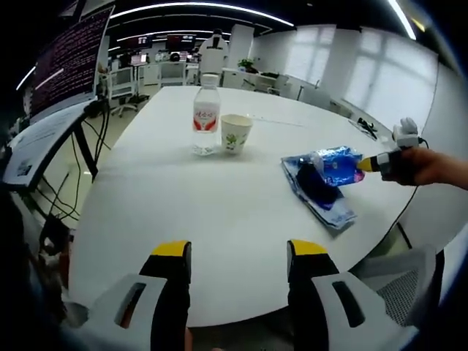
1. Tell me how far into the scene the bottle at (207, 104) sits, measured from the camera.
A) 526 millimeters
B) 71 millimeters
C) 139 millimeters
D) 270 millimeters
D
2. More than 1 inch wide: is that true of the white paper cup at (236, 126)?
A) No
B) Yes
B
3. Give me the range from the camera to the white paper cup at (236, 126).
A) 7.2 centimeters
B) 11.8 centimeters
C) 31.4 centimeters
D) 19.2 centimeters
C
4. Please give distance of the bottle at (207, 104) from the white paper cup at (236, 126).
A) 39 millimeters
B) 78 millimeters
B
